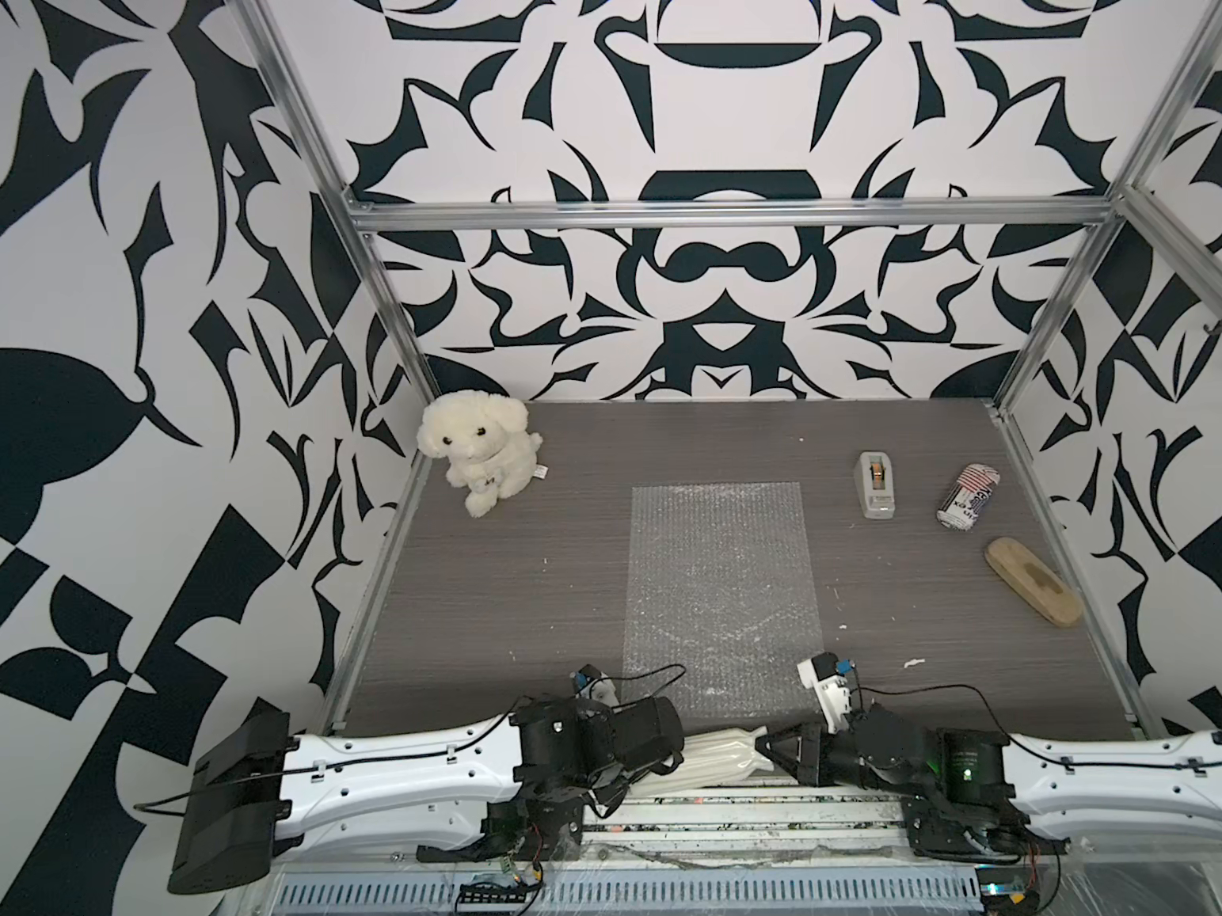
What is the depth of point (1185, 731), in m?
0.83
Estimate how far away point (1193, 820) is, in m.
0.53
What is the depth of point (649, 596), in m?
0.96
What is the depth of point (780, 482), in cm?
107.9
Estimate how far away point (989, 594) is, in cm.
96.8
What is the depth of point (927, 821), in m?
0.76
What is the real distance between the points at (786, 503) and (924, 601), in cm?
27.6
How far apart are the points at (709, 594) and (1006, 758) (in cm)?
47.3
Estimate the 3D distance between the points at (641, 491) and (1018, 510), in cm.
68.6
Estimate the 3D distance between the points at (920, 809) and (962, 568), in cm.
38.8
